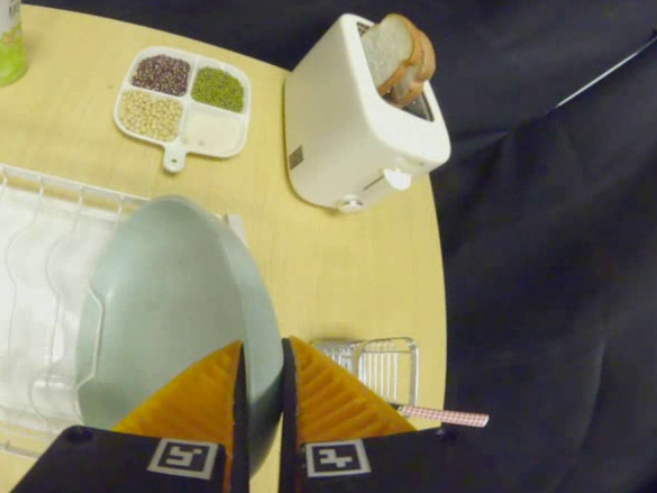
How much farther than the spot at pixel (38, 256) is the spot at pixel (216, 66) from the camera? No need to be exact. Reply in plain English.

Just about 189mm.

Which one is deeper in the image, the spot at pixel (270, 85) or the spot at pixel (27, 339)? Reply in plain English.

It's the spot at pixel (270, 85).

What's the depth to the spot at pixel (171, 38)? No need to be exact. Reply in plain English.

431mm from the camera.

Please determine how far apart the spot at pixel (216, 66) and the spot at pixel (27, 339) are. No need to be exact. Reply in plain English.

I get 482mm.

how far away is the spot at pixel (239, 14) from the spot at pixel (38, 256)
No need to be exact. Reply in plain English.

Close to 508mm.

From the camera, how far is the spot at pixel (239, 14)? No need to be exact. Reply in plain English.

454mm.

